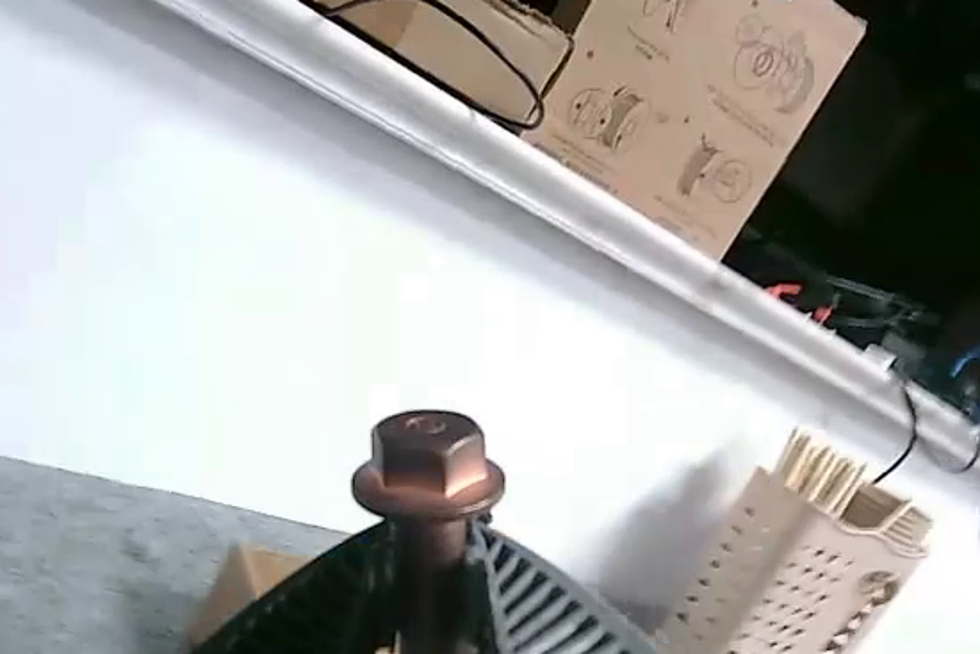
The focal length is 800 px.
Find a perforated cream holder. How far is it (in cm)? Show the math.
Location: (795, 583)
Edges: (716, 537), (867, 632)
Apparent size = sqrt((867 - 716)^2 + (632 - 537)^2) = 178 px
Physical size ≈ 13.5 cm
Depth = focal length * physical size / apparent size = 800 * 13.5 / 178 = 60.7 cm
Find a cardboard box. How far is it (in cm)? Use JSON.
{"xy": [683, 98], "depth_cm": 51.2}
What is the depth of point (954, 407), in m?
0.734
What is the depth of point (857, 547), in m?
0.576
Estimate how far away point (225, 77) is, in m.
0.397
